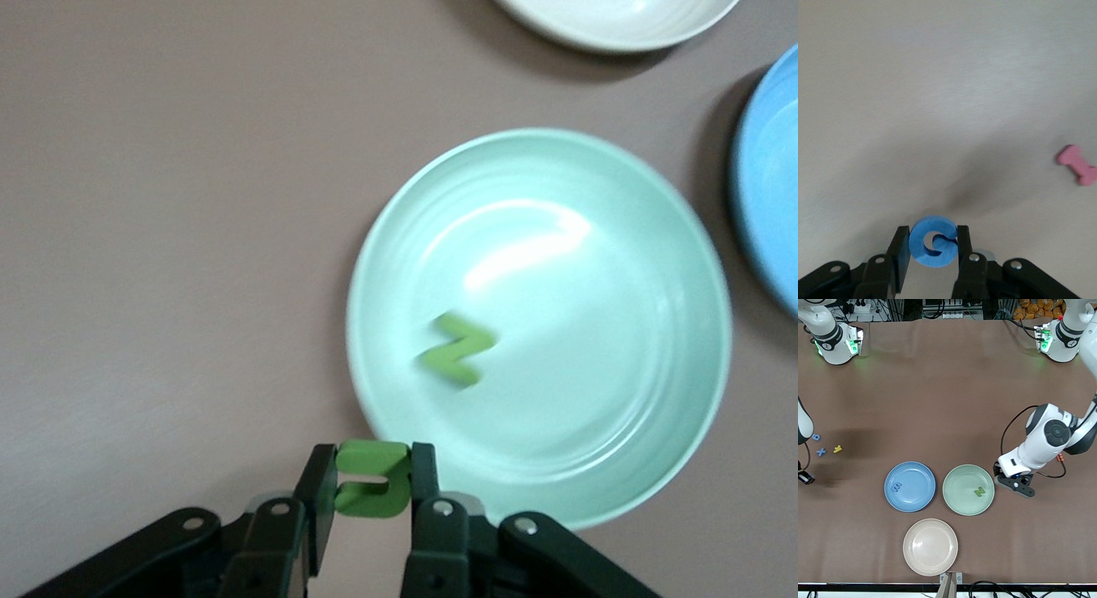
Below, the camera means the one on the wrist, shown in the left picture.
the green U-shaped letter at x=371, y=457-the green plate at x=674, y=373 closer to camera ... The green U-shaped letter.
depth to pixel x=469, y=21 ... 27.4 cm.
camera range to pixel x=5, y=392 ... 22.5 cm.
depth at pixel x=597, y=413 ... 26.0 cm.
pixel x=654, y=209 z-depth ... 25.9 cm.
